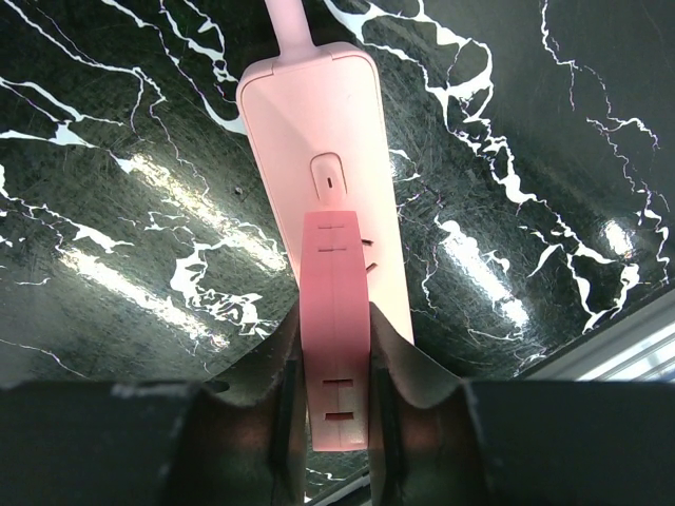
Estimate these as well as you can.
real length of the pink connector located at (333, 285):
0.071m
the pink connector located at (333, 285) width across:
0.017m
the pink connector located at (333, 285) depth from viewpoint:
0.106m
